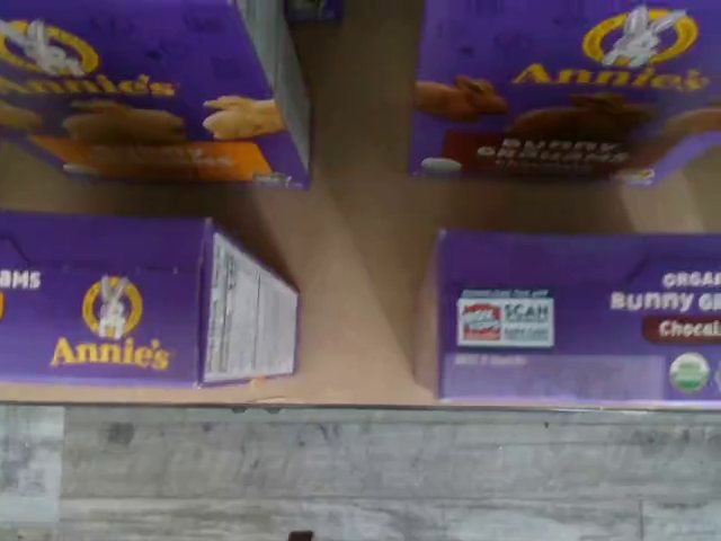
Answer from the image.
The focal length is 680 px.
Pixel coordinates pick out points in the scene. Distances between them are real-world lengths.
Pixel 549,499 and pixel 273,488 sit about 17.6 cm from each other.
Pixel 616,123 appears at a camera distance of 29.6 cm.
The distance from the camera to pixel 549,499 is 43.3 cm.
